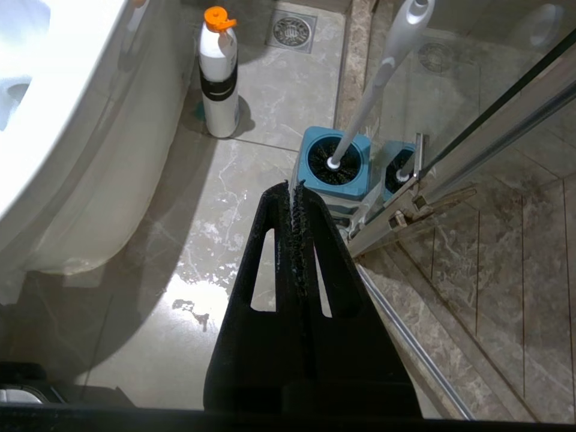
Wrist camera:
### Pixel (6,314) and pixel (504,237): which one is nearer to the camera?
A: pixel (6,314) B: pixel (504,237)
A

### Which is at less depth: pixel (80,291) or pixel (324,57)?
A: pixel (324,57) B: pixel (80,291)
B

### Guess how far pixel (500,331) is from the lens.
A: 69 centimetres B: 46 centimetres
A

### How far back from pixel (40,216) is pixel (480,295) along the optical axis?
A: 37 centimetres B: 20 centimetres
A

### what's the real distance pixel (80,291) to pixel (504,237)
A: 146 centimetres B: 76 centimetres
B

